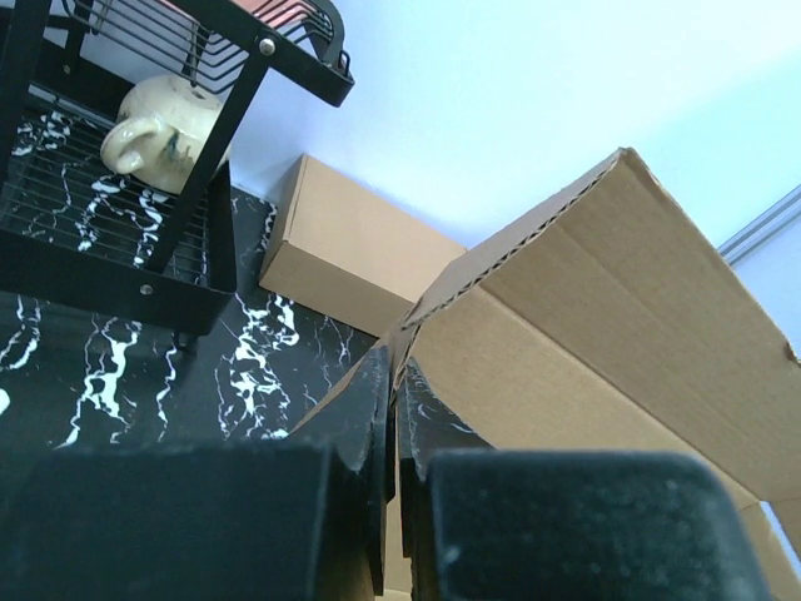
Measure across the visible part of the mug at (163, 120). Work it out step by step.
Actual size ≈ 10.5 cm
Edges: (137, 177), (184, 78)
Size in pixels = √((184 − 137)² + (177 − 78)²) = 110 px
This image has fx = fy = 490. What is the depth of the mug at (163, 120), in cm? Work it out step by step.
Distance = focal length × actual size ÷ size in pixels = 490 × 10.5 ÷ 110 = 46.8 cm
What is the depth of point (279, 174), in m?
0.603
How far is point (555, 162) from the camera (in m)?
0.638
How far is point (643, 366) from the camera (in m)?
0.263
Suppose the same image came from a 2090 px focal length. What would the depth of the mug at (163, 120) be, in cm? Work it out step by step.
Distance = focal length × actual size ÷ size in pixels = 2090 × 10.5 ÷ 110 = 199.5 cm
